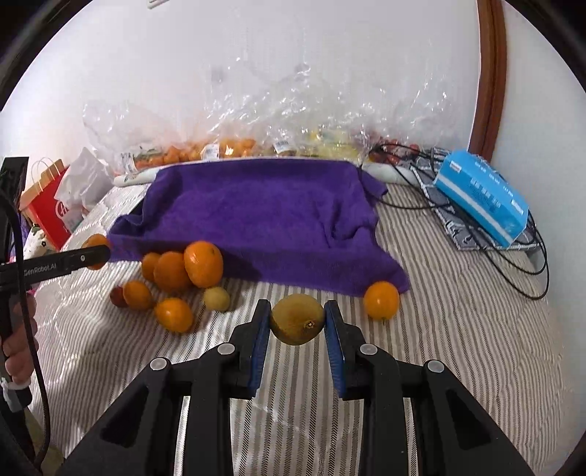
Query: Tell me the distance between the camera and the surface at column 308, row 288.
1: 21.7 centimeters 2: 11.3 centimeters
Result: 1
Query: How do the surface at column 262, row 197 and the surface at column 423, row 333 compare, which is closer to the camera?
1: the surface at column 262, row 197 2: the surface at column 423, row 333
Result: 2
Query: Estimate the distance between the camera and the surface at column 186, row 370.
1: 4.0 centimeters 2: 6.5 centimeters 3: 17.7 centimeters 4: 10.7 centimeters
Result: 2
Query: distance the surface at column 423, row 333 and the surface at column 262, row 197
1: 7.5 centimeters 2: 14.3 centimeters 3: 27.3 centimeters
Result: 3
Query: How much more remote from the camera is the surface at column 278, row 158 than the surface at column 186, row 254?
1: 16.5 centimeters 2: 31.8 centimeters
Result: 1
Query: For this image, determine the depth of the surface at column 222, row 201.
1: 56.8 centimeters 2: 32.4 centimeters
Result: 2
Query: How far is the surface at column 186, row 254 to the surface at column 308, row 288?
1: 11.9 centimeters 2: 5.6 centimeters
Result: 1
